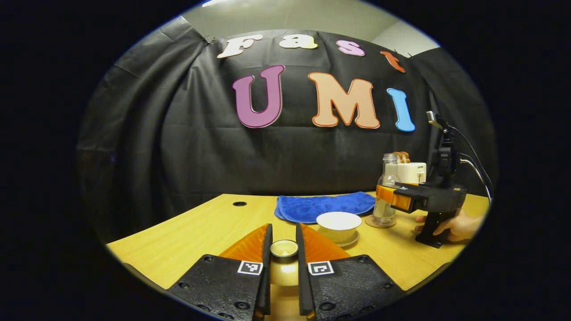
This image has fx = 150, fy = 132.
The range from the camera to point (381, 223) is 25.5 centimeters.
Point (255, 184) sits 60.0 centimeters from the camera.
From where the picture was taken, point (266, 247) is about 9.4 centimeters away.
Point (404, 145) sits 56.4 centimeters from the camera.
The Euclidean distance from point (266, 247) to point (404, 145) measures 83.2 centimeters.
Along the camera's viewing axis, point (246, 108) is 57.1 centimeters out.
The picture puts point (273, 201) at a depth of 52.5 centimeters.
